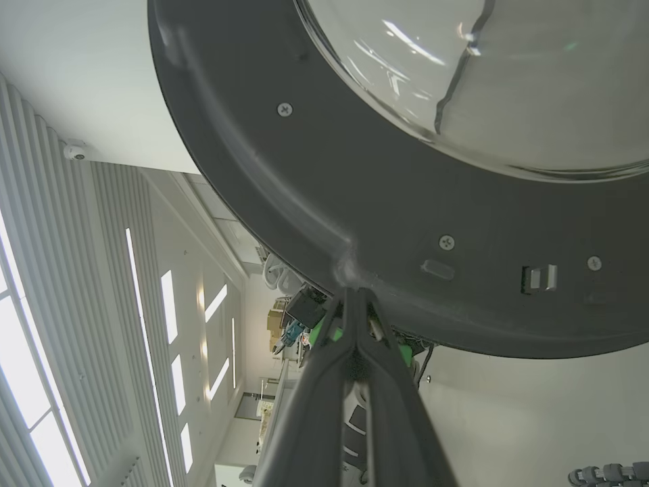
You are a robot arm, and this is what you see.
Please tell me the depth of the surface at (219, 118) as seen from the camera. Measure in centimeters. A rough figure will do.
14 cm
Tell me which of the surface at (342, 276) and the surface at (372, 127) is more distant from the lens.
the surface at (372, 127)
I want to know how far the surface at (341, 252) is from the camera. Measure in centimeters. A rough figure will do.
13 cm
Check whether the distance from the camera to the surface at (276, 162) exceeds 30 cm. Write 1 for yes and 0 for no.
0
